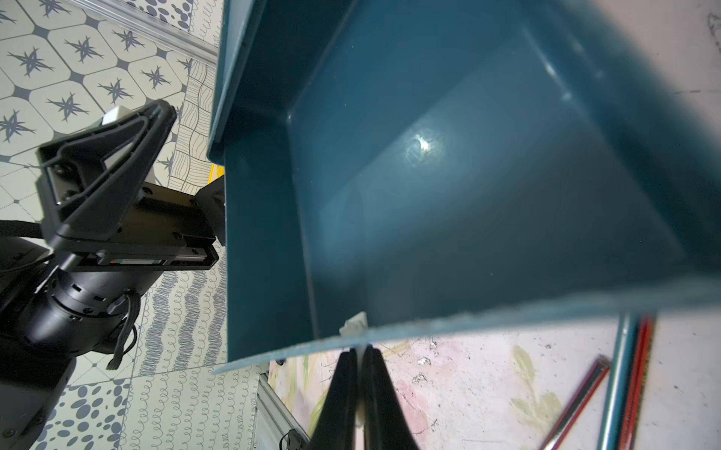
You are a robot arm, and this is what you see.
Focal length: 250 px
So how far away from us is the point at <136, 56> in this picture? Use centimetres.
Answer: 54.6 centimetres.
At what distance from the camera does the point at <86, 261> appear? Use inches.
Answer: 5.9 inches.
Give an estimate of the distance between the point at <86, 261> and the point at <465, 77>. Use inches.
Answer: 8.7 inches.
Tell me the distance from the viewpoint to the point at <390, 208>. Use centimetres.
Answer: 11.7 centimetres.
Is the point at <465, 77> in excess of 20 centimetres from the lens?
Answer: Nope.
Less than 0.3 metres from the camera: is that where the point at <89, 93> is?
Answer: Nope.
